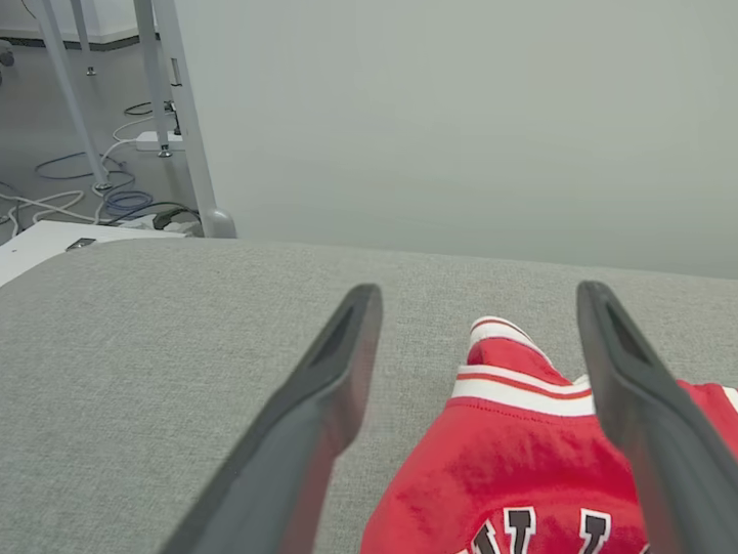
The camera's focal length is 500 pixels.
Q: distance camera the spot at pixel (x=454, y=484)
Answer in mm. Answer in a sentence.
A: It's roughly 207mm from the lens.
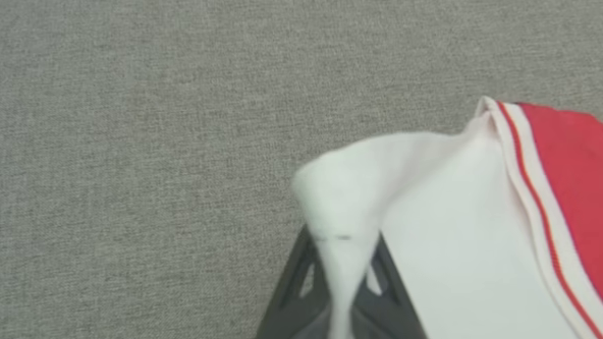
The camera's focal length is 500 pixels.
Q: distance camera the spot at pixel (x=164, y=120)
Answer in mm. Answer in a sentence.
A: It's roughly 226mm from the lens.
